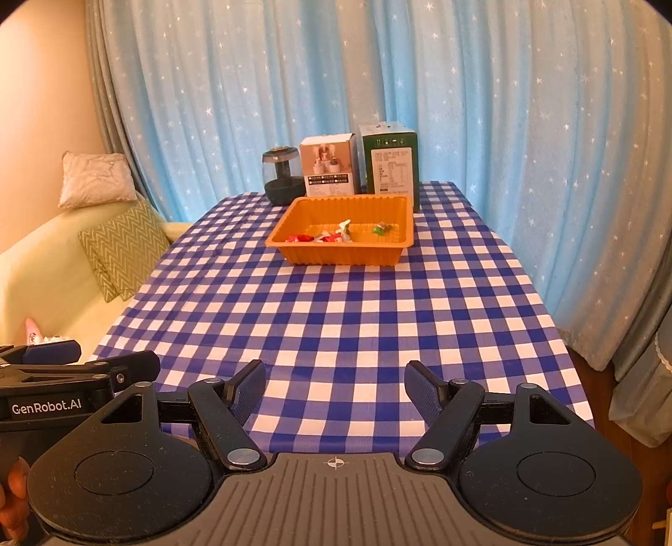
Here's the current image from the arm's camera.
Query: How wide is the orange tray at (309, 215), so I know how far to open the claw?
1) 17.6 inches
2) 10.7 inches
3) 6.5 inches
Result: 2
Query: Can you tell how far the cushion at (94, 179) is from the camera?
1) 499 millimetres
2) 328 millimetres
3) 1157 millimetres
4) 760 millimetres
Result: 3
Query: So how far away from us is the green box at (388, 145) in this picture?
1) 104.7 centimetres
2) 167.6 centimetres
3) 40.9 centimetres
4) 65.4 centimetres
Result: 4
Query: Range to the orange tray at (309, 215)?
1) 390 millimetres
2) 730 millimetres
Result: 2
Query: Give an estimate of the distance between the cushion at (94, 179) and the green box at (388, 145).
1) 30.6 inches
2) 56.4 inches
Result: 2
